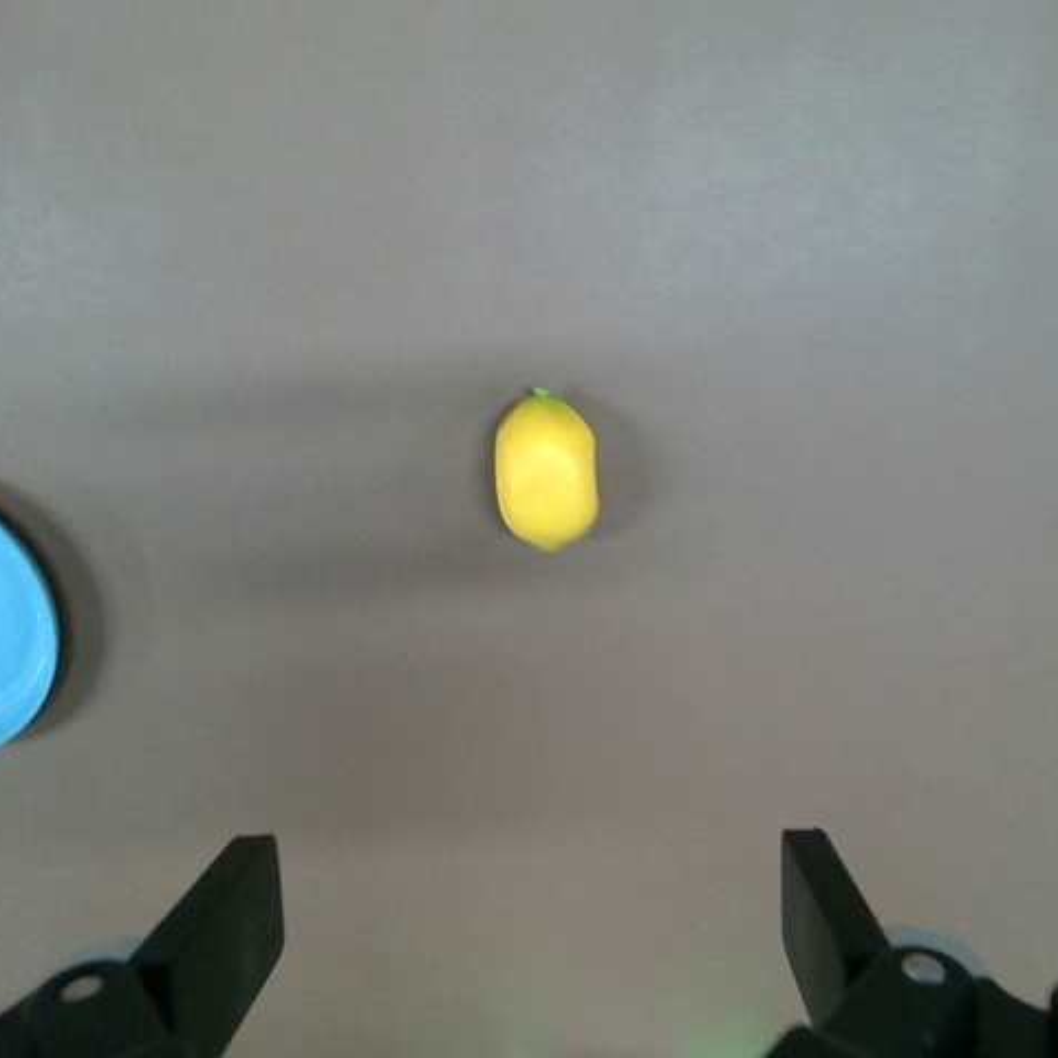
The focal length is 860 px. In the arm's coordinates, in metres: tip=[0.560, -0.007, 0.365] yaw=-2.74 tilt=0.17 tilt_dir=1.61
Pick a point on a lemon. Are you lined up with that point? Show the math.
Lemon: at (547, 483)
Where the gripper would land: (599, 477)
Gap right in the image ≈ -0.028 m
Gap up in the image ≈ 0.000 m
Image right, in the arm's axes = (cos(yaw), sin(yaw)) = (cos(-2.74), sin(-2.74)) = (-0.920, -0.391)
Image up, in the arm's axes = (-sin(yaw), cos(yaw)) = (0.391, -0.920)
Move = gap right · image right + gap up · image up = -0.028 · (-0.920, -0.391) + 0.000 · (0.391, -0.920) = (0.026, 0.011) m
Goal = tip + move = (0.560, -0.007) + (0.026, 0.011) = (0.586, 0.004) m
Length of the move = √(0.026² + 0.011²) = 0.028 m
Lined up (within 0.02 m)? 0.028 ≥ 0.02, so no
